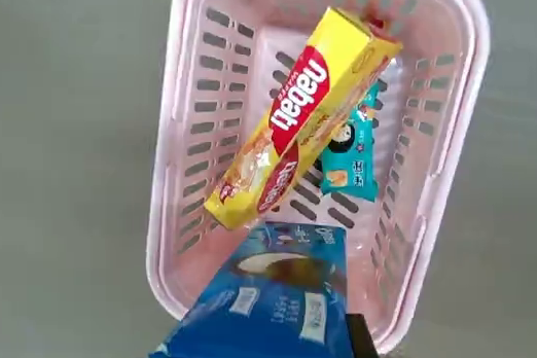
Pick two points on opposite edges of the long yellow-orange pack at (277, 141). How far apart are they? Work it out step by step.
True size ≈ 19.6 cm
Edge pixels: (218, 219), (367, 25)
Apparent size = √((367 - 218)² + (219 - 25)²) = 245 px
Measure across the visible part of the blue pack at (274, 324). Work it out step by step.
True size ≈ 5.6 cm
Edge pixels: (175, 331), (344, 320)
Apparent size = √((344 - 175)² + (331 - 320)²) = 169 px
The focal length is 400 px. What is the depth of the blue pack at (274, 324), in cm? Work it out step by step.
Depth = focal length · true size / apparent size = 400 · 5.6 / 169 = 13.3 cm
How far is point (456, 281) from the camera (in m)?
0.432
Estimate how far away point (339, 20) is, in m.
0.261
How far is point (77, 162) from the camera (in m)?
0.453
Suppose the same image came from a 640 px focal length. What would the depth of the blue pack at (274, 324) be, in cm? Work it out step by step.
Depth = focal length · true size / apparent size = 640 · 5.6 / 169 = 21.2 cm
